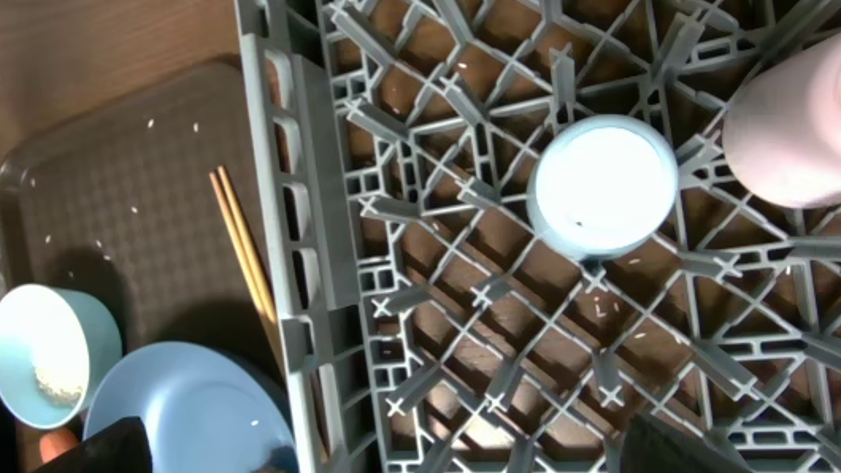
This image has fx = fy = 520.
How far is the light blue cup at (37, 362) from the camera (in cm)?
45.6
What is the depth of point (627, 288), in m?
0.31
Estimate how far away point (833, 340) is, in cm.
25.3
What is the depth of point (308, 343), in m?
0.30
